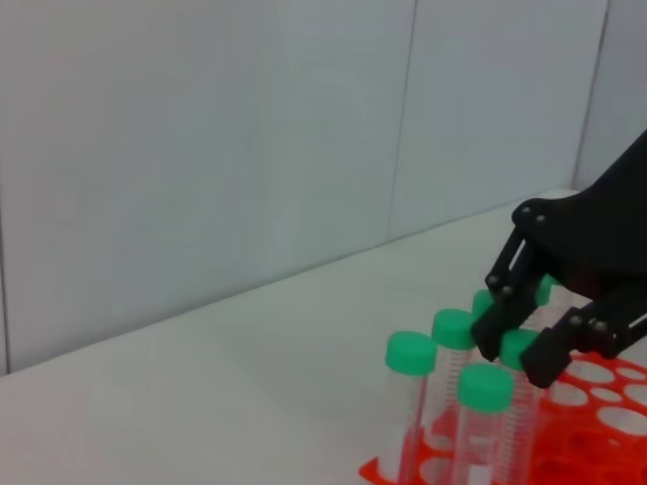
Which has the larger depth value, the spot at pixel (198,467) or the spot at pixel (433,359)?
(1) the spot at pixel (198,467)
(2) the spot at pixel (433,359)
-> (1) the spot at pixel (198,467)
Which has the larger depth value, the spot at pixel (153,307) or the spot at pixel (538,274)?
(1) the spot at pixel (538,274)
(2) the spot at pixel (153,307)
-> (2) the spot at pixel (153,307)
Which has the larger depth value, the spot at pixel (628,316) or the spot at pixel (631,406)?
(1) the spot at pixel (631,406)
(2) the spot at pixel (628,316)
-> (1) the spot at pixel (631,406)
What's the camera's distance to the spot at pixel (331,385)?
(1) 53.0 centimeters
(2) 189.8 centimeters
(3) 124.1 centimeters
(4) 81.1 centimeters
-> (1) 53.0 centimeters
Distance of the spot at pixel (198,467) relative to the spot at pixel (331,385)?
(1) 12.4 centimeters
(2) 7.5 centimeters
-> (1) 12.4 centimeters
